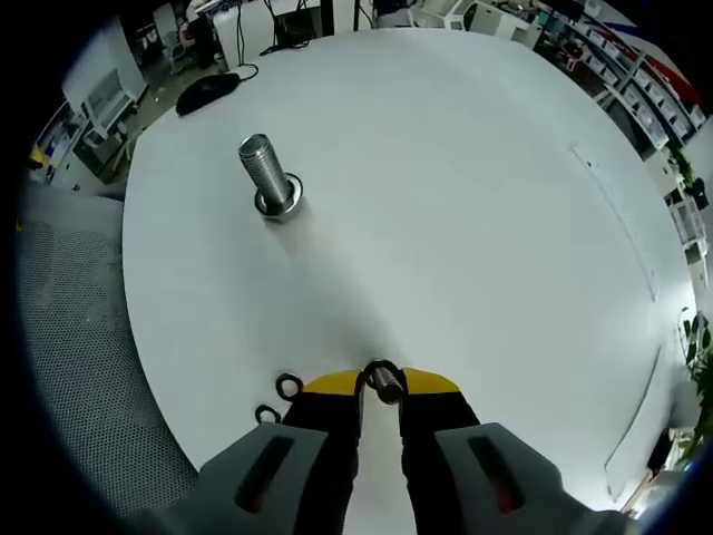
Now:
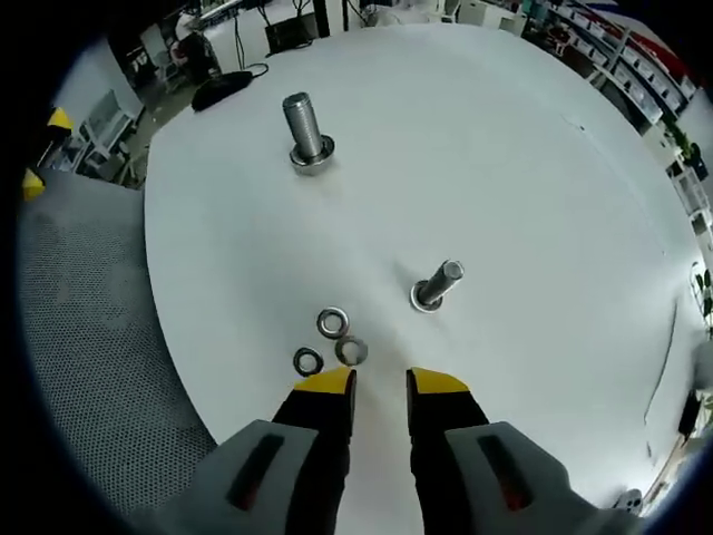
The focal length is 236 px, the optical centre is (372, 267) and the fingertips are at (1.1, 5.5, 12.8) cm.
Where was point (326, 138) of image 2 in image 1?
[295, 178]
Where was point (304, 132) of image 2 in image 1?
[267, 179]
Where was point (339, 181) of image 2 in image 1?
[310, 227]
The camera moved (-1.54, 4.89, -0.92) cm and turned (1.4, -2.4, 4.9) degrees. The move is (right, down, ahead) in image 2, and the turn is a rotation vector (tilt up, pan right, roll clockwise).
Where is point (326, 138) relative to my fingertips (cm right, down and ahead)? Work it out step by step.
Same point in image 1: (295, 178)
Lens distortion: too large to triangulate
Depth: about 16.6 cm
Right of the camera: about -3.6 cm
Down from the camera: about -10.3 cm
From the fingertips = (right, down, depth) - fingertips = (-3.6, -10.3, 16.6) - (1.1, 5.5, 12.8) = (-4.7, -15.8, 3.8) cm
Would the fingertips close on that exact spot? no
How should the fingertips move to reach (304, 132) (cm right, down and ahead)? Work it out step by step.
Same point in image 1: (267, 179)
Lens distortion: too large to triangulate
Depth: about 13.8 cm
Right of the camera: about -4.6 cm
Down from the camera: about -9.3 cm
From the fingertips = (right, down, depth) - fingertips = (-4.6, -9.3, 13.8) - (1.1, 5.5, 12.8) = (-5.7, -14.8, 1.0) cm
Would the fingertips close on that exact spot? no
